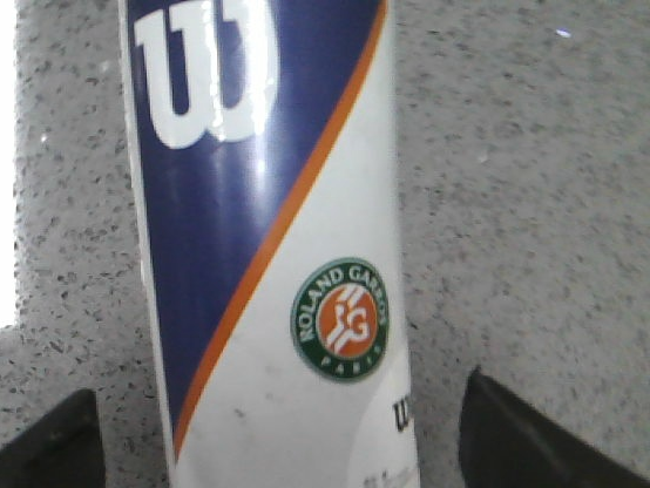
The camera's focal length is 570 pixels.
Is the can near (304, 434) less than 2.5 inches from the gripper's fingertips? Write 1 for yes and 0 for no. 1
